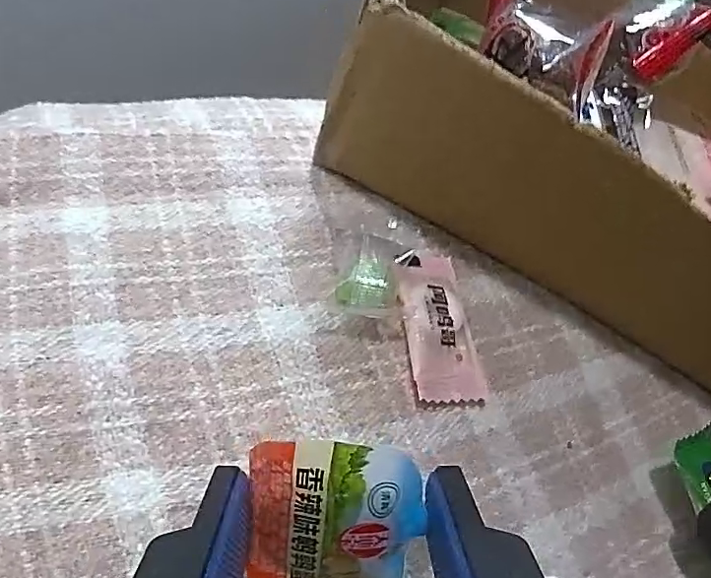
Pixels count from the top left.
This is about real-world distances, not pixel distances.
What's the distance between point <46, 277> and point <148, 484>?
The distance is about 60 mm.
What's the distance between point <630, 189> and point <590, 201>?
The distance is about 13 mm.
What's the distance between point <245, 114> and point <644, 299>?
The distance is about 150 mm.
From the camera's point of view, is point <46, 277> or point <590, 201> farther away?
That's point <590, 201>.
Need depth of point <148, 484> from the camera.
Around 124 mm.
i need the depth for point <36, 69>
Roughly 565 mm.
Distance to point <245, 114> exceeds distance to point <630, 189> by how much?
That's about 48 mm.
